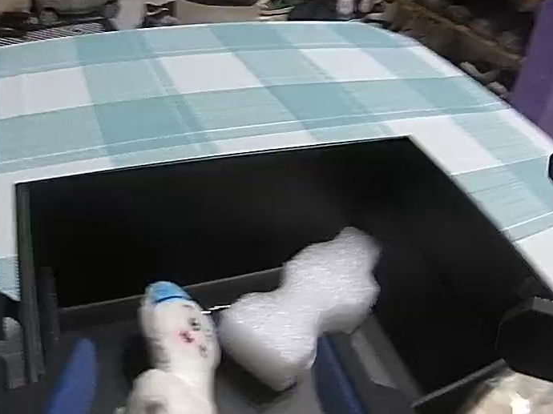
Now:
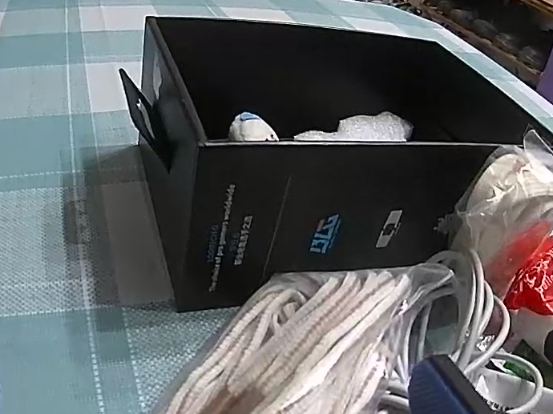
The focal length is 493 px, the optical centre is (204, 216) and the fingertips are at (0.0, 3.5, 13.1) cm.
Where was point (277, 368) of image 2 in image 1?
out of view
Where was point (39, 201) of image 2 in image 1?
out of view
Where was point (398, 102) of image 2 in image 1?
[359, 199]
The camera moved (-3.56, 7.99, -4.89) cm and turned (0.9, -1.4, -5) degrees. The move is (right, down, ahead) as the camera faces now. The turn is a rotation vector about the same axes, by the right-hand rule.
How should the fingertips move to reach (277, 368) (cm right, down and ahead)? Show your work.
Same point in image 1: out of view, so can't triangulate
Estimated depth ≈ 12.4 cm
Right of the camera ≈ 1.9 cm
Down from the camera ≈ 4.0 cm
From the fingertips = (right, down, depth) − fingertips = (1.9, 4.0, 12.4) − (0.0, 3.5, 13.1) = (1.9, 0.5, -0.7) cm
Between the fingers? yes
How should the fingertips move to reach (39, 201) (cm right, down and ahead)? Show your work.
Same point in image 1: out of view, so can't triangulate
Estimated depth ≈ 22.2 cm
Right of the camera ≈ -7.7 cm
Down from the camera ≈ -0.7 cm
From the fingertips = (right, down, depth) − fingertips = (-7.7, -0.7, 22.2) − (0.0, 3.5, 13.1) = (-7.7, -4.2, 9.1) cm
Between the fingers? no
